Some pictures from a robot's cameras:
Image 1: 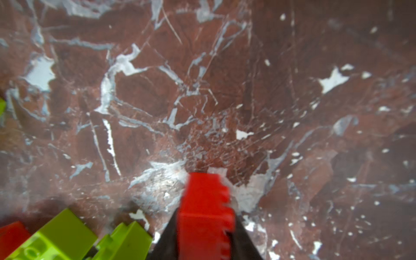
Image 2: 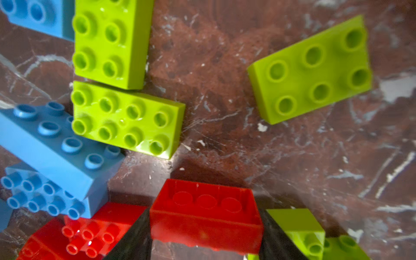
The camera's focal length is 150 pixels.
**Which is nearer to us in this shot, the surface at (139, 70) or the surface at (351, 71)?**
the surface at (351, 71)

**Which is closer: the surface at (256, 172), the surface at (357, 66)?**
the surface at (357, 66)

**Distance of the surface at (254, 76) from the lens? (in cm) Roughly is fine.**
approx. 8 cm

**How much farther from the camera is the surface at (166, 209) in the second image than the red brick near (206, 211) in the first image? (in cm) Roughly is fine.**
3 cm

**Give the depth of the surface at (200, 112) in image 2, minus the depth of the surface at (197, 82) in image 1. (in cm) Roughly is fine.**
2 cm

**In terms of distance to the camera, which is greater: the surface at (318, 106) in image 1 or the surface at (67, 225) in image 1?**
the surface at (67, 225) in image 1

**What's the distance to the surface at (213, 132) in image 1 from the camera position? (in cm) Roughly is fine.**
approx. 8 cm

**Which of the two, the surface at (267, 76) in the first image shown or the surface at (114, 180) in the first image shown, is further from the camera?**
the surface at (114, 180) in the first image shown

